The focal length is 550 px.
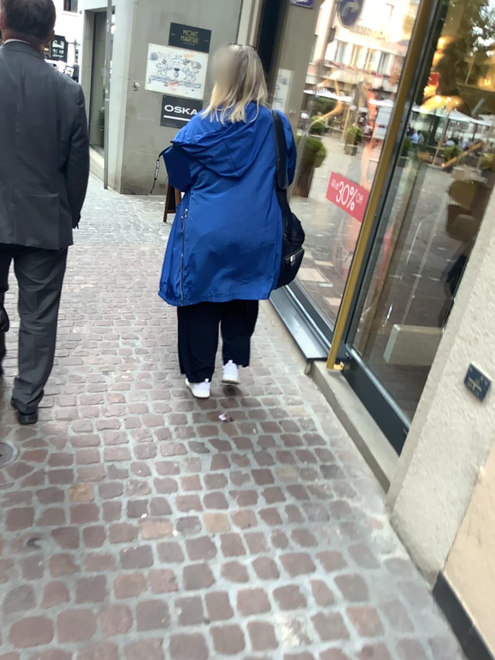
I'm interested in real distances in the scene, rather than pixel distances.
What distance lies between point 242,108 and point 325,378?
1.48 m

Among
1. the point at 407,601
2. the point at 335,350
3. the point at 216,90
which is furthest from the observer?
the point at 335,350

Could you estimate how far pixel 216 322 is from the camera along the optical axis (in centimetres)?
262

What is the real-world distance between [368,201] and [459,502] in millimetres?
1505

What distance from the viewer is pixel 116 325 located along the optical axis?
3473 mm

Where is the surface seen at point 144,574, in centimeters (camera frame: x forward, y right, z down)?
(167, -31, 77)

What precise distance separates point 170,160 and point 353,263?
1.09 metres

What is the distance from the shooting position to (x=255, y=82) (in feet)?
7.05

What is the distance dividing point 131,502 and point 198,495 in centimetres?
25

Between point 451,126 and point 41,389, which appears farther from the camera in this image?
point 451,126

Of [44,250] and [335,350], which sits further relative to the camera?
[335,350]

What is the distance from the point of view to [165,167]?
2.35m

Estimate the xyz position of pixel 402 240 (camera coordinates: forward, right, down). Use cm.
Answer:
(279, 79, -42)

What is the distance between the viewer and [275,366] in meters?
3.19

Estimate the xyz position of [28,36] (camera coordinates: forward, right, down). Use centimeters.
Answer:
(193, -77, -101)

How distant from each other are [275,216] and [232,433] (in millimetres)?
986

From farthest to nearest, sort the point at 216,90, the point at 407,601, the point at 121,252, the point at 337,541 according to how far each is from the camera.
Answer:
1. the point at 121,252
2. the point at 216,90
3. the point at 337,541
4. the point at 407,601

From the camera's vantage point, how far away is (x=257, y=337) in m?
3.58

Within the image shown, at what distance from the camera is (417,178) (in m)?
2.64

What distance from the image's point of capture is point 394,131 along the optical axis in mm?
2580

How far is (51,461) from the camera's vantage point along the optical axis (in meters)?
2.14

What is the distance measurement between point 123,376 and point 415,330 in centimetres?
166

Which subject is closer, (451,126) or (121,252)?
(451,126)
